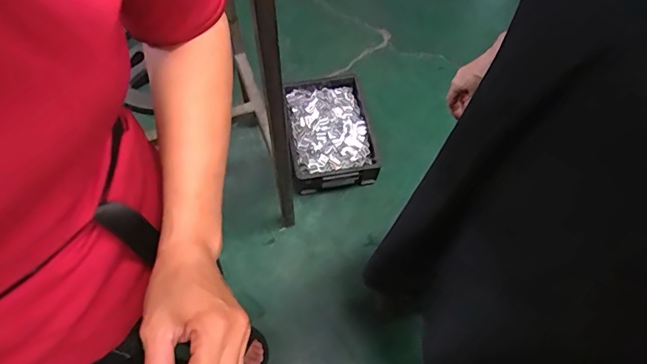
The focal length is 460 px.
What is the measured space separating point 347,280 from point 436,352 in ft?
1.552

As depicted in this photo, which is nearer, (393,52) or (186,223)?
(186,223)

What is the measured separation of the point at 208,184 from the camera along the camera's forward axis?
0.364 meters

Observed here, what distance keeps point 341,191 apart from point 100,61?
118.1cm

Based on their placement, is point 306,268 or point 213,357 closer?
point 213,357

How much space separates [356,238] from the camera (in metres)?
1.317

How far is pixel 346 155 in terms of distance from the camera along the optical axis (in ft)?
4.338

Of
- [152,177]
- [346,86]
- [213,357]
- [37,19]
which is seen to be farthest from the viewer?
[346,86]

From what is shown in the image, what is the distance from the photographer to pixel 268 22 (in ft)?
2.152

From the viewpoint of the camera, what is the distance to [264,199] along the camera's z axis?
136.1 centimetres

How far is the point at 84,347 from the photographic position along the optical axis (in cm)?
37.0

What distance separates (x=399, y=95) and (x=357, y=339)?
789 millimetres

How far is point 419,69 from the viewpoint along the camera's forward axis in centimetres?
150.7

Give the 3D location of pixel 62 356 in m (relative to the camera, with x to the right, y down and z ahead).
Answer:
(-0.204, 0.137, 0.362)

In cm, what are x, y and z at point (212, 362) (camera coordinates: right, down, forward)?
(-6.8, 11.1, 28.5)

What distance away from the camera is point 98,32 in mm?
235

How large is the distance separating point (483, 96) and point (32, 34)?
0.346 m

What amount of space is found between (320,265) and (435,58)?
2.579ft

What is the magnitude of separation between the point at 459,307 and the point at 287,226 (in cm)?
74.7

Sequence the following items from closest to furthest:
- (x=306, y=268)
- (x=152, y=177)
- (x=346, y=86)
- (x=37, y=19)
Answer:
(x=37, y=19) < (x=152, y=177) < (x=306, y=268) < (x=346, y=86)

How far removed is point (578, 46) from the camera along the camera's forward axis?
1.001 ft

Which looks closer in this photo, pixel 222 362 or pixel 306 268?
pixel 222 362

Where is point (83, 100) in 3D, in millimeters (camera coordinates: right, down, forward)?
(-122, -42, 235)
